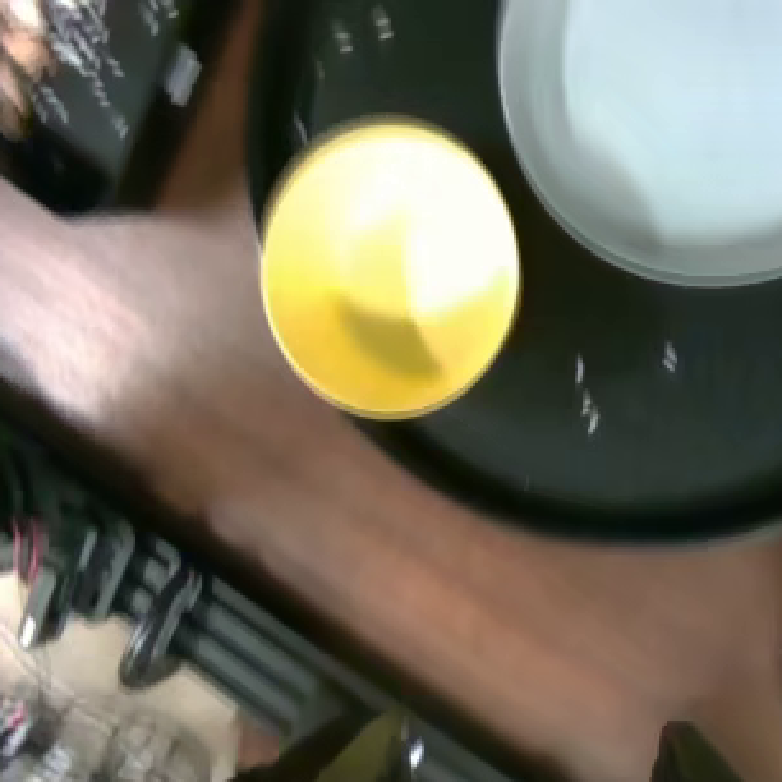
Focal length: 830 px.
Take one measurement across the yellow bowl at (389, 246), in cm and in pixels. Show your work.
Real size ≈ 12.3 cm
Edges: (389, 121), (389, 417)
Size in the image = 417 − 121 = 296 px
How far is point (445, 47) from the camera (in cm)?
37.8
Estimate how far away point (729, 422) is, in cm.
36.7
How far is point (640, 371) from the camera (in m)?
0.375
